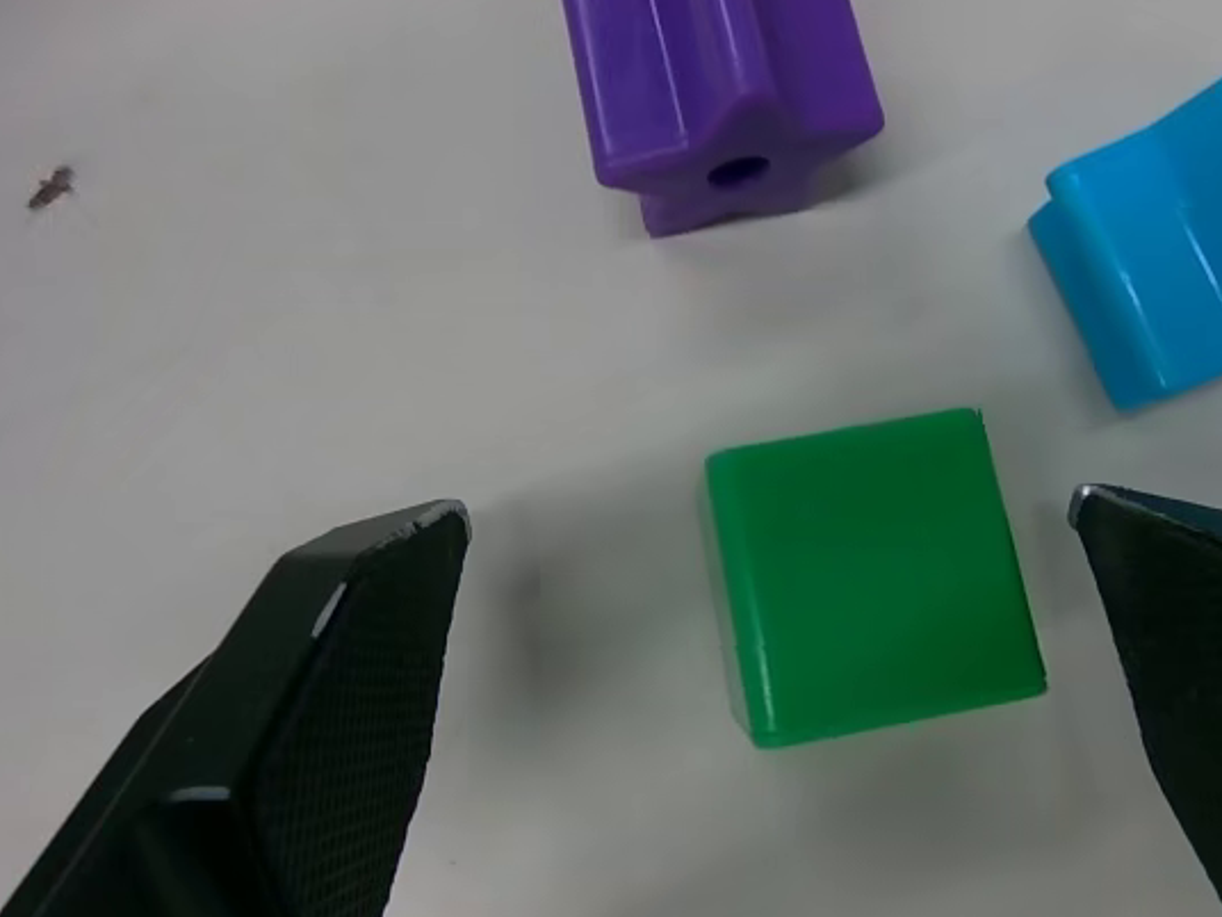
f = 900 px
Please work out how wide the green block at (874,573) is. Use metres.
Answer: Roughly 0.031 metres.
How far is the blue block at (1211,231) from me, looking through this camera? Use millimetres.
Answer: Roughly 100 millimetres.
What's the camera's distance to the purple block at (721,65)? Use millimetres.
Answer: Roughly 90 millimetres.
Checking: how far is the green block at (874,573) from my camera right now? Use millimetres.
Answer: Roughly 89 millimetres.
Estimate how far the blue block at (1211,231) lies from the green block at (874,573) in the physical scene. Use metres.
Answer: Roughly 0.056 metres.
